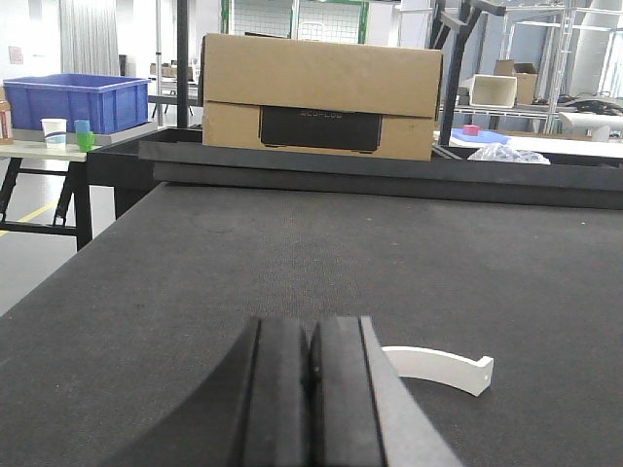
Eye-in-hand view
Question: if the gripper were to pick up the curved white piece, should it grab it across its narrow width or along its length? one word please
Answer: width

Question: Depth to the white cup at [55, 130], please.
Answer: 1363 millimetres

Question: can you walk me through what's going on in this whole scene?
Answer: a gripper with dark jaws reaches in over a wide dark work surface, with a curved white piece lying close to the jaws. behind it is a raised dark edge with a big cardboard box, and there's a table with a few small things on the left. the background looks like a bright indoor workspace with large windows.

Question: Quick one: depth of the large cardboard box at [321, 98]?
Answer: 924 millimetres

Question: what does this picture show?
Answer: it's a gripper's view of a dark tabletop with a curved white piece on it and a large cardboard box behind, in a bright indoor workspace.

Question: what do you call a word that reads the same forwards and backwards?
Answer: a palindrome

